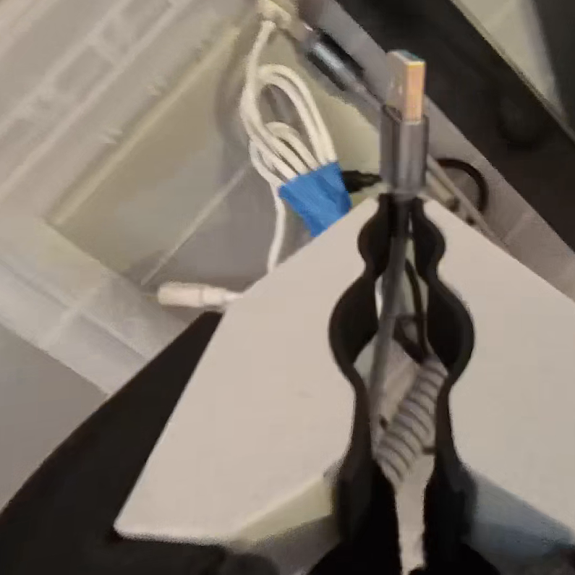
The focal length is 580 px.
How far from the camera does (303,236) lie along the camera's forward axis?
0.234m

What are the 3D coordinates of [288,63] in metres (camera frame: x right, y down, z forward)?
(0.002, -0.085, 0.221)

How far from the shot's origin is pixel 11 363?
0.236 meters

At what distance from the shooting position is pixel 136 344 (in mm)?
195

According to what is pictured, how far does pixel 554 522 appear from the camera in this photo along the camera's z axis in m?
0.061

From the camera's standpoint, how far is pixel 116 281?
227mm

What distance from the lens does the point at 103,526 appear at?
0.071 metres

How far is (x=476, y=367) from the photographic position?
8.1cm

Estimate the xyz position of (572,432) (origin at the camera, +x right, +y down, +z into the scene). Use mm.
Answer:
(37, 19, 69)

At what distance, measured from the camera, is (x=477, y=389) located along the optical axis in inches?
3.08

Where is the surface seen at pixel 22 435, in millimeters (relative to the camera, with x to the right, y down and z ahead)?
(-92, 53, 242)

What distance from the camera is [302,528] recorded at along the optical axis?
0.231ft
